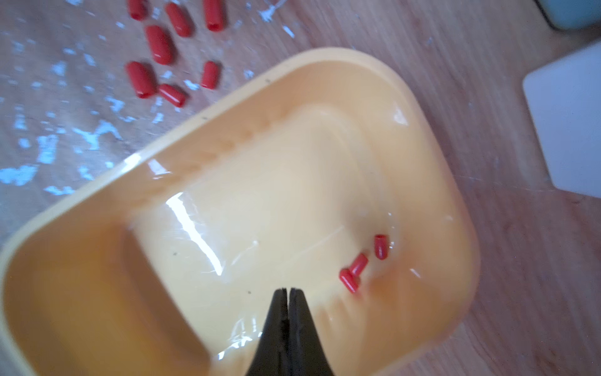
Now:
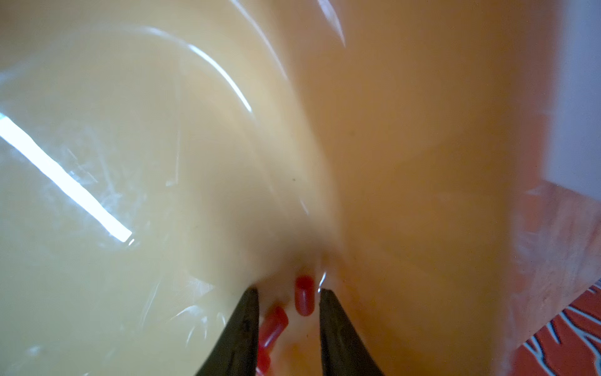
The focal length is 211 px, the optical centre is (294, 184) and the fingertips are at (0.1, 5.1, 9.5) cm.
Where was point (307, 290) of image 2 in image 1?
[382, 243]
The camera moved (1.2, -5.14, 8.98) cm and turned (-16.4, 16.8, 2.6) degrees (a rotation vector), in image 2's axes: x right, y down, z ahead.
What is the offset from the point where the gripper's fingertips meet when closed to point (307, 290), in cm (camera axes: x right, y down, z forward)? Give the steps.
In image 1: (382, 243)
Lens distortion: small
With the camera's turn undone = (382, 243) rotated by (16.4, -16.8, -2.6) degrees = (315, 177)
Parallax in y = 177 - 290 = -113 px
Pixels from centre = 177 - 184 = -7 px
Depth = (focal length * move down - pixels from centre * move ahead) / parallax = (211 * (-5.14) - (-7) * 8.98) / (-113) = (-1084.54 - (-62.86)) / (-113) = -1021.68 / (-113) = 9.0 cm
Right of the camera: about 0.6 cm
Down from the camera: about 4.3 cm
From the fingertips = (right, down, depth) - fingertips = (0.6, 4.3, 9.0) - (0.1, 5.1, 9.5) = (0.5, -0.8, -0.5) cm
Between the fingers? yes
